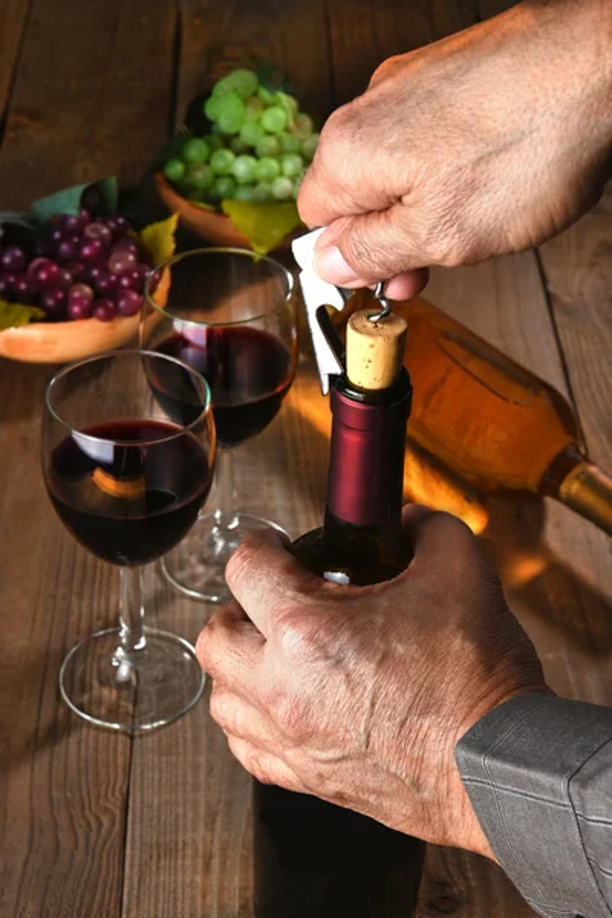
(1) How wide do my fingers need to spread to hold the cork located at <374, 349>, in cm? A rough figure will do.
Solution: About 2 centimetres, judging by the image.
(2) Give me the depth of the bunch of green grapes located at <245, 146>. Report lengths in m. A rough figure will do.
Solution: Depth: 1.20 metres.
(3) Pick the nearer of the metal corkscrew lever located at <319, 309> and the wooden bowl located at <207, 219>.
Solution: The metal corkscrew lever, by the look of it.
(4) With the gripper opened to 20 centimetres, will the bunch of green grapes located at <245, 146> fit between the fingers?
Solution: yes
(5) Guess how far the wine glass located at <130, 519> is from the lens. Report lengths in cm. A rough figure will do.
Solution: Around 84 centimetres.
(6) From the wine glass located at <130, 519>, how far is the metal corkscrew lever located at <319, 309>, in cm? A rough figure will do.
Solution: About 13 centimetres.
